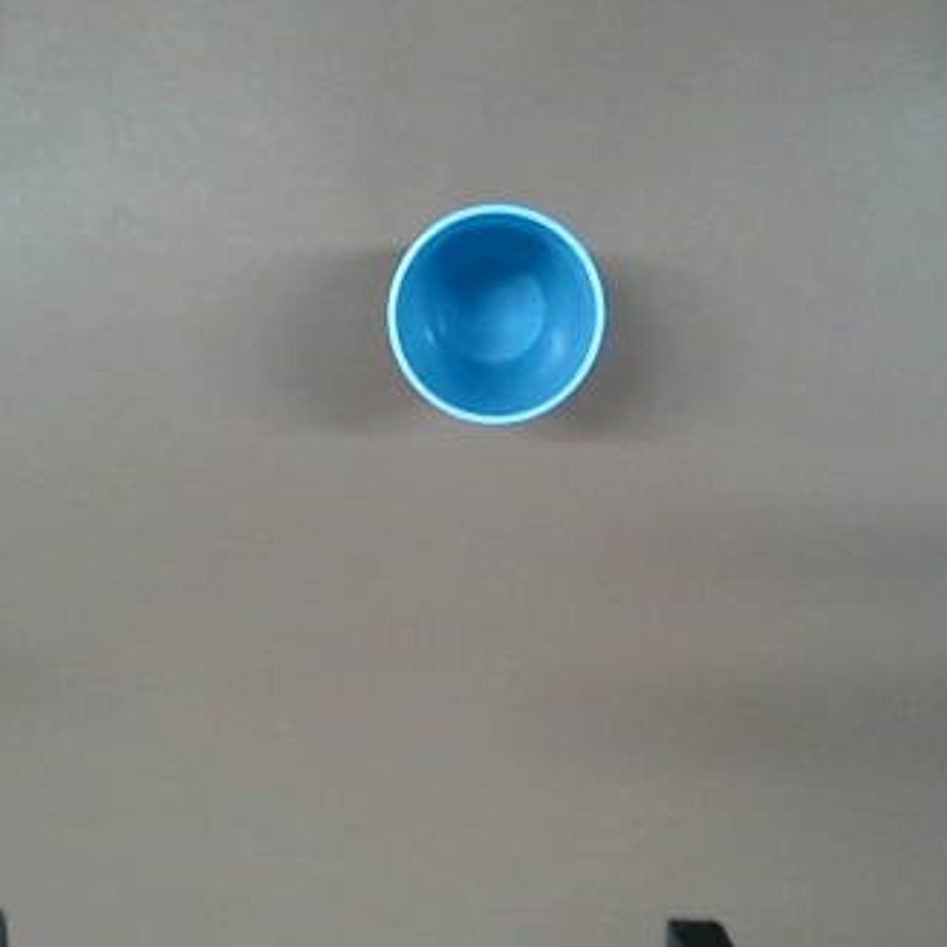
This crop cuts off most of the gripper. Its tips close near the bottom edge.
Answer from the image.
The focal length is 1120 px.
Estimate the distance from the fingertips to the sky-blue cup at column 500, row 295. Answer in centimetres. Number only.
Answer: 38.4
